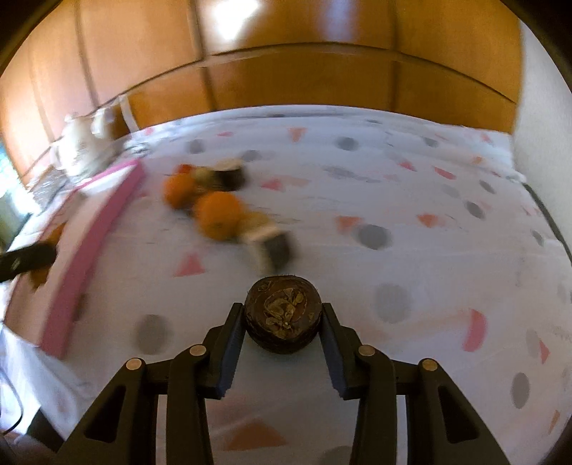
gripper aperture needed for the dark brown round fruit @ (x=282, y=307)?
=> 3.8 centimetres
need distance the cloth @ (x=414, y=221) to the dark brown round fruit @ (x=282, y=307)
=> 15.5 centimetres
